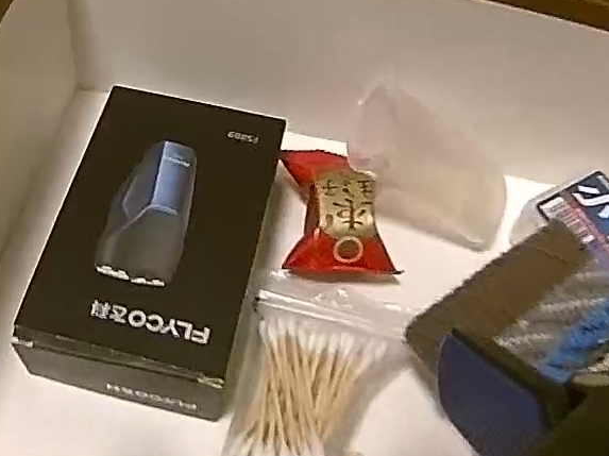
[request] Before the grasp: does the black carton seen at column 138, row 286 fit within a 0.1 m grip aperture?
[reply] Yep
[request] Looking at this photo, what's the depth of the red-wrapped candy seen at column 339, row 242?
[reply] Close to 33.2 cm.
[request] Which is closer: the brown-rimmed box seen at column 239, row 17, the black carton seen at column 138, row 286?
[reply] The black carton, by the look of it.
